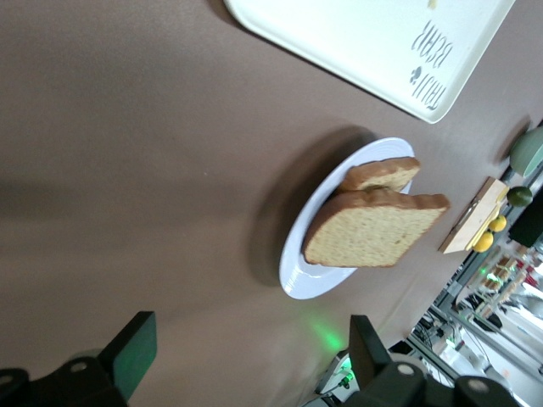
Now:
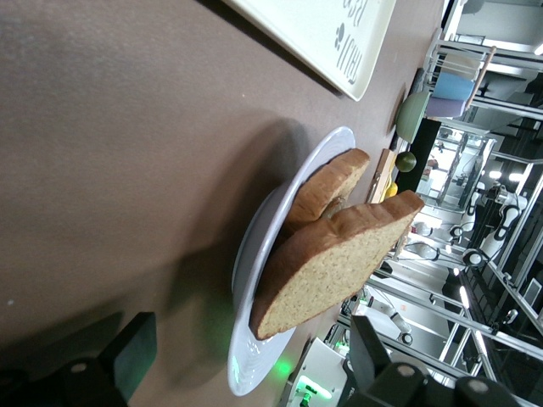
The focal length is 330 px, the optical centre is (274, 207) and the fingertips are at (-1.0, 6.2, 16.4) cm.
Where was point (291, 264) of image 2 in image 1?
[331, 210]
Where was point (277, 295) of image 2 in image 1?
[319, 228]
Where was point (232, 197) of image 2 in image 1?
[309, 165]
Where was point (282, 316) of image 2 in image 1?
[323, 250]
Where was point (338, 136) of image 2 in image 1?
[391, 143]
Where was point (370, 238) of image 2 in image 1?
[394, 215]
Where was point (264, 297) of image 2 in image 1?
[312, 228]
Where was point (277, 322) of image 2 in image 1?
[319, 253]
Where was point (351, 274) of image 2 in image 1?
[381, 241]
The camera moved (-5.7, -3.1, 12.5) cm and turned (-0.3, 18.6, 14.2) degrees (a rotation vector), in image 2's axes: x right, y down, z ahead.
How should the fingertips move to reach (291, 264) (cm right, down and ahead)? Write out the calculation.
Match in image 1: (331, 210)
Lens distortion: small
Without the rotation = (331, 210) rotated by (0.3, -18.6, -14.2) degrees = (223, 208)
Parallax in x = 223 - 291 = -68 px
Pixels from centre = 223 - 274 = -51 px
Depth = (focal length * move right - pixels from centre * move ahead) / parallax = (330 * (-5.7) - (-51) * 12.5) / (-68) = (-1881 - (-637.5)) / (-68) = -1243.5 / (-68) = 18.3 cm
Right of the camera = (x - centre x) * depth / focal length = (291 - 274) * 18.3 / 330 = 0.9 cm
Down from the camera = (y - centre y) * depth / focal length = (264 - 207) * 18.3 / 330 = 3.2 cm
From the fingertips = (right, down, depth) - fingertips = (0.9, 3.2, 18.3) - (-1.0, 6.2, 16.4) = (1.9, -3.0, 1.9) cm
Would closing now pinch that exact spot? no
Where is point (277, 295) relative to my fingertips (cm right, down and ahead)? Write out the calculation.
Match in image 1: (319, 228)
Lens distortion: small
Without the rotation = (319, 228) rotated by (0.3, -18.6, -14.2) degrees = (216, 228)
Parallax in y = 228 - 295 = -67 px
Pixels from centre = 228 - 207 = 21 px
Depth = (focal length * move down - pixels from centre * move ahead) / parallax = (330 * (-3.1) - 21 * 12.5) / (-67) = (-1023 - 262.5) / (-67) = -1285.5 / (-67) = 19.2 cm
Right of the camera = (x - centre x) * depth / focal length = (277 - 274) * 19.2 / 330 = 0.2 cm
Down from the camera = (y - centre y) * depth / focal length = (295 - 207) * 19.2 / 330 = 5.1 cm
From the fingertips = (right, down, depth) - fingertips = (0.2, 5.1, 19.2) - (-1.0, 6.2, 16.4) = (1.2, -1.1, 2.8) cm
Would closing now pinch that exact spot? no
